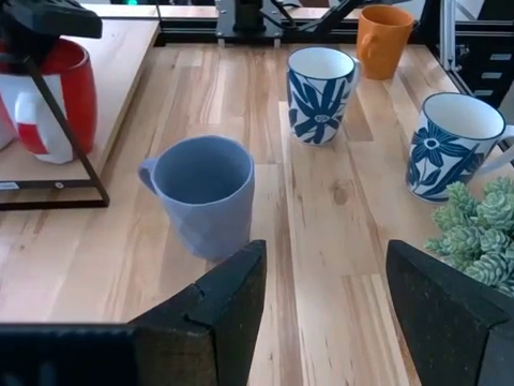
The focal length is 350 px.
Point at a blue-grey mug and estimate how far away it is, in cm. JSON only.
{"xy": [198, 177], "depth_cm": 35.5}
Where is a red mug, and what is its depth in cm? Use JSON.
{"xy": [65, 69], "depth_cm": 31.6}
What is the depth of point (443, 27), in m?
0.653
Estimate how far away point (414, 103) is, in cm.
57.3
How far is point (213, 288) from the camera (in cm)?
7.1
